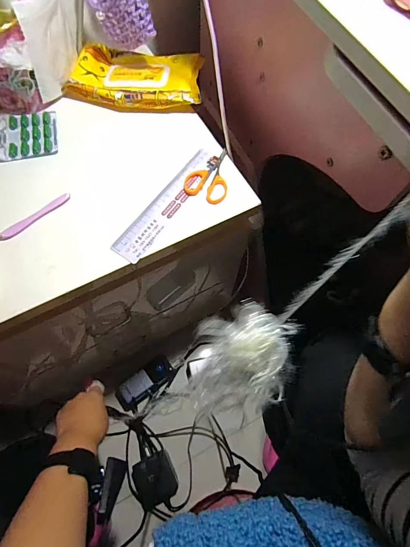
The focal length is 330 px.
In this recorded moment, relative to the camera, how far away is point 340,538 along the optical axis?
0.784 feet

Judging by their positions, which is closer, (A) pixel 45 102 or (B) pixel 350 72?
(B) pixel 350 72

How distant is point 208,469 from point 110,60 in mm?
820

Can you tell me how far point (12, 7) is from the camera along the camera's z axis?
1.231 ft

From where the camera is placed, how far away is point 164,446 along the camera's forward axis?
28.61 inches

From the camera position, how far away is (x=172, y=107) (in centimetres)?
49.4

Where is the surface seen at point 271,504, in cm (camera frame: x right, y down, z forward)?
(5.9, 20.5, 29.2)

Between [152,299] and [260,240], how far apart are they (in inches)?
13.35

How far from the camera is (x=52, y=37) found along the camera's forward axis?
1.428ft

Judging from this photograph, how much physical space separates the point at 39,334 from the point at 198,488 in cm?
51.0

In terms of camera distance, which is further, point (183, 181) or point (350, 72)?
point (183, 181)

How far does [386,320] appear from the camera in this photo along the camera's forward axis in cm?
23.4

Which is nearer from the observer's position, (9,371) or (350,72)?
(350,72)

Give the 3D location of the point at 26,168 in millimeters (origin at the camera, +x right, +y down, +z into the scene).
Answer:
(-279, -163, 513)

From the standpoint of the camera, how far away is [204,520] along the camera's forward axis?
0.816 feet

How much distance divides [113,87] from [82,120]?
0.09 metres

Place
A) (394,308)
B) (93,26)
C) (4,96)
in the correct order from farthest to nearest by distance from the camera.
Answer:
(93,26) > (4,96) > (394,308)

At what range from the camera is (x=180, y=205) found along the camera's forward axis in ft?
1.41

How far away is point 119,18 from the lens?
43.3cm

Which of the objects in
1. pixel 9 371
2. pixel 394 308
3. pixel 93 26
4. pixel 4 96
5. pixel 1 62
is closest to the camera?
pixel 394 308

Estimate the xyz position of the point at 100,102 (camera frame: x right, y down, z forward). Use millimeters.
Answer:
(-155, -255, 491)

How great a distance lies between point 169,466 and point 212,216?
23.01 inches

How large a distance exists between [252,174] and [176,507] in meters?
0.70
